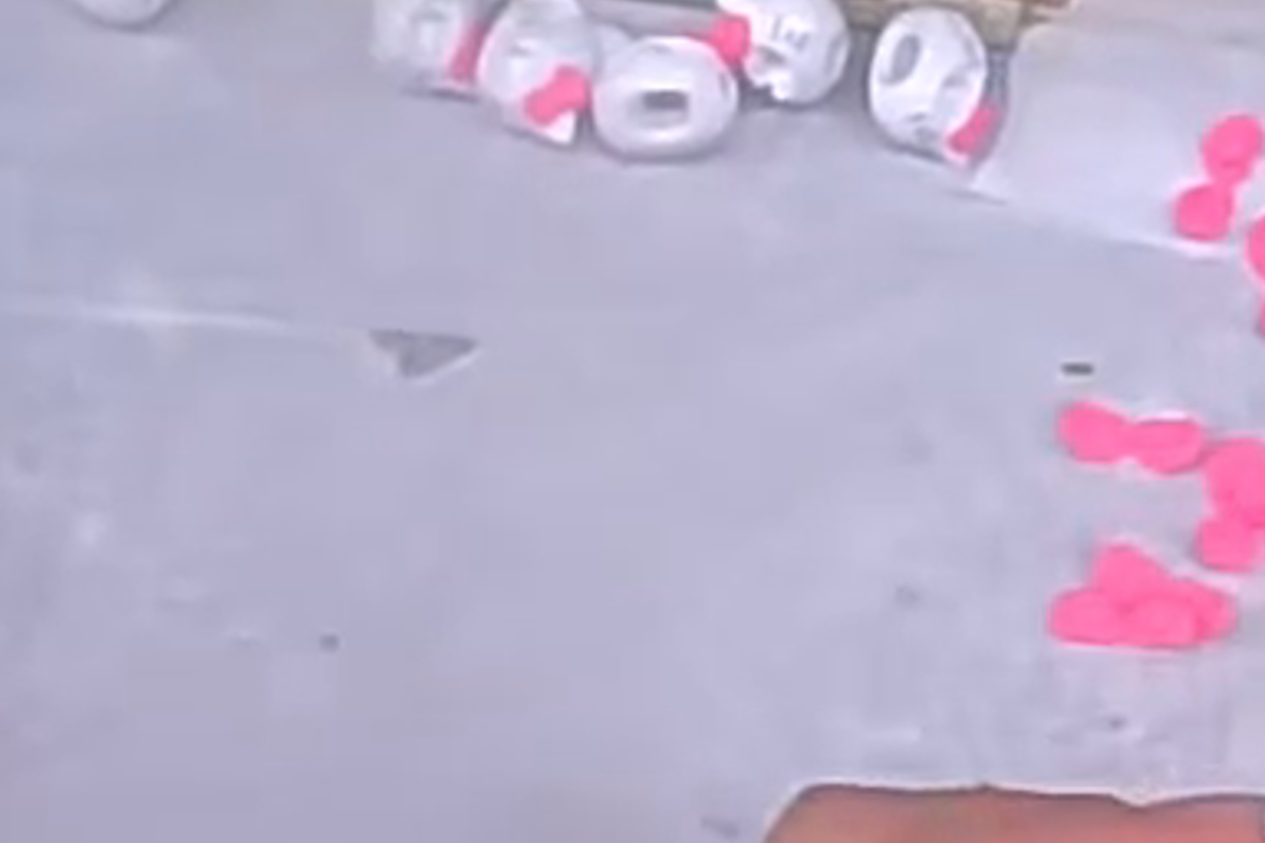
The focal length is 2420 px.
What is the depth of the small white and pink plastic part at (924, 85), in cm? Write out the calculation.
Edges: (935, 5), (935, 158)
Actual span ~ 2.8 cm
Span in pixels = 158 - 5 = 153 px
Distance = focal length * actual span / span in pixels = 2420 * 2.8 / 153 = 44.3 cm
